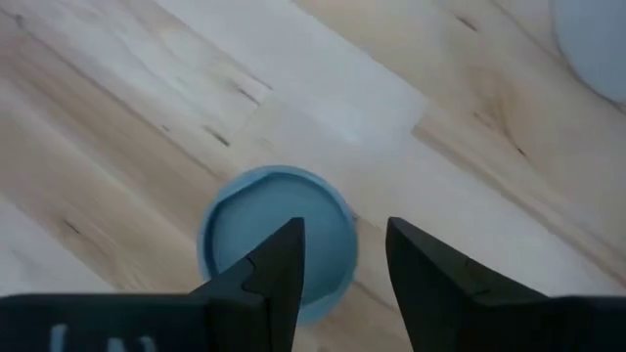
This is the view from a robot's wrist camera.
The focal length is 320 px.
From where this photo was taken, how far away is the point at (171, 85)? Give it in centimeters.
Roughly 17.1 cm
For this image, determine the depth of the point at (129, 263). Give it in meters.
Roughly 0.165 m
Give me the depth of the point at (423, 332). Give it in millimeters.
Roughly 78 mm
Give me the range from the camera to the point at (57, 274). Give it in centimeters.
Roughly 16.7 cm
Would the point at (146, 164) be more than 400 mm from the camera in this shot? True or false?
False
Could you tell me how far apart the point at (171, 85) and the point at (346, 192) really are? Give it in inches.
Roughly 4.4 in
